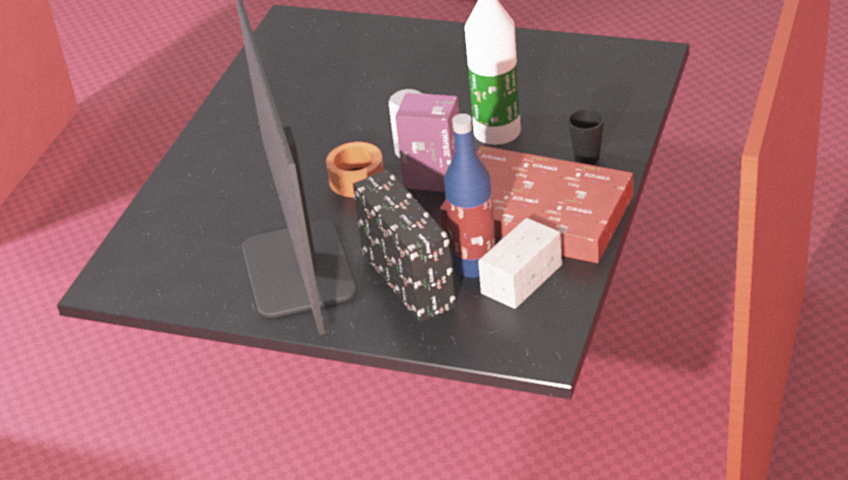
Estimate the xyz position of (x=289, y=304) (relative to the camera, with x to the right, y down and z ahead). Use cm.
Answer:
(-22.6, 10.8, 263.6)

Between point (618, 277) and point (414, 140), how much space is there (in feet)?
3.032

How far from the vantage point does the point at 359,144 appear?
2.906 metres

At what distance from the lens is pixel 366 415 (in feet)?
10.785

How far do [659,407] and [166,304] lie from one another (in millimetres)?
1101

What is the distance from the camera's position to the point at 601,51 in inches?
124.43

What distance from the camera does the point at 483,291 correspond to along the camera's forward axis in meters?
2.623

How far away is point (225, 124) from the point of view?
3.080 meters

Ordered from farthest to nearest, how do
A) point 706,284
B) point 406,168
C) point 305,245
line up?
point 706,284 > point 406,168 > point 305,245

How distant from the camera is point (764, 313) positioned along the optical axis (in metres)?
2.481

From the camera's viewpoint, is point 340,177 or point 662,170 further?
point 662,170

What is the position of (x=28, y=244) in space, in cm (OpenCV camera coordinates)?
(-96.7, 1.1, 383.8)

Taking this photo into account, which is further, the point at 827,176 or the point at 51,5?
the point at 51,5

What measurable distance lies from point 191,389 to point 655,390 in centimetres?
99.3

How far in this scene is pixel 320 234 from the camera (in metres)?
2.773

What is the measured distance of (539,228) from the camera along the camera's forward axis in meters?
2.632

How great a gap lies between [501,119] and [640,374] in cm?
71.4
